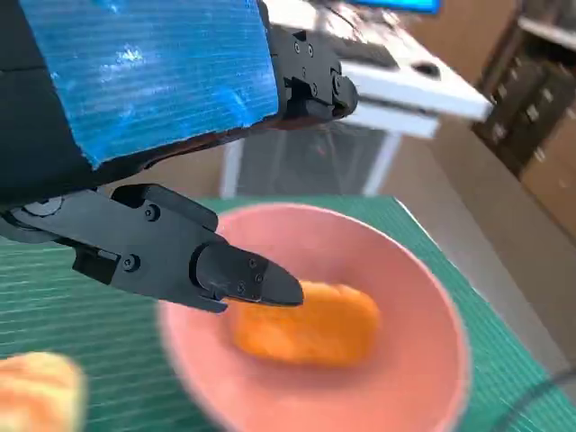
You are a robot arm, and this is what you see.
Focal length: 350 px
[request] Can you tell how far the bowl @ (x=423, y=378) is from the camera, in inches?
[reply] About 8.8 inches
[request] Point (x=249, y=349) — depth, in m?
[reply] About 0.231 meters
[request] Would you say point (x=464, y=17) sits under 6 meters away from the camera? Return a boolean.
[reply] True
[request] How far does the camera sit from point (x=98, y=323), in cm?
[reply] About 28.7 centimeters
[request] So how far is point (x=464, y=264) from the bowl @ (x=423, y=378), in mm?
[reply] About 1573 millimeters
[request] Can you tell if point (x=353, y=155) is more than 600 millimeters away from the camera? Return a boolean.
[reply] True
